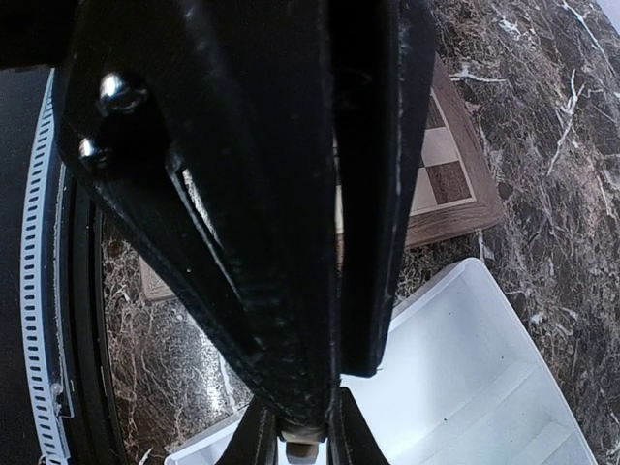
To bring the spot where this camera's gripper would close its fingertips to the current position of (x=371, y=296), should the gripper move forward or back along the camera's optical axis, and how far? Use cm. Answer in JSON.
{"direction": "back", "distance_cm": 3.8}

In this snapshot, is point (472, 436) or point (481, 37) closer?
point (472, 436)

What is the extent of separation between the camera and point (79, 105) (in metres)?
0.033

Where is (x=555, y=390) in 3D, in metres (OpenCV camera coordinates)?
(0.190, 0.118, 0.178)

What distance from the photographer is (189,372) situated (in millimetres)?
244

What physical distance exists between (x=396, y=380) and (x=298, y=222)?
23.2cm

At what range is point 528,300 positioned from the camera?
23.2cm

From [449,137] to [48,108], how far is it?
0.447m

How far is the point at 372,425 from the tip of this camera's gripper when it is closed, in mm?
169

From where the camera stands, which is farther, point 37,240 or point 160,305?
point 37,240

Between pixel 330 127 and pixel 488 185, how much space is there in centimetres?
24.2

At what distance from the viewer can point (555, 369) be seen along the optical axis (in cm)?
21.6

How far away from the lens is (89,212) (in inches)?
11.03

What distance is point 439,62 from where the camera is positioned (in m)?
0.253

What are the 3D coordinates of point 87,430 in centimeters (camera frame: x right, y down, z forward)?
(-20.8, 19.2, 23.8)

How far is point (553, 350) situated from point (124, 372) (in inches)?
14.92

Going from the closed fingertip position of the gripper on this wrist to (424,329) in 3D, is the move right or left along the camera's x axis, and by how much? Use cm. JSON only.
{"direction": "right", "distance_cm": 9.3}

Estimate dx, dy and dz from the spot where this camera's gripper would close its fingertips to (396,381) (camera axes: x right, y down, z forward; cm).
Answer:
(7.2, 6.0, 13.4)

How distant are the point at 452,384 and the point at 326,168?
0.252 m

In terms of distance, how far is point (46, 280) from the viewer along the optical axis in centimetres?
26.8

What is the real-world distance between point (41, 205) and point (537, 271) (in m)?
0.494

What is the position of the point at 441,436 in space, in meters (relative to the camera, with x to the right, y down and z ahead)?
(0.111, 0.161, 0.214)

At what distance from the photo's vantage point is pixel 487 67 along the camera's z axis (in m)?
0.276

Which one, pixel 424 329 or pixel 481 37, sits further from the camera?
pixel 481 37

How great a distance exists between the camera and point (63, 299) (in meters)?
0.264
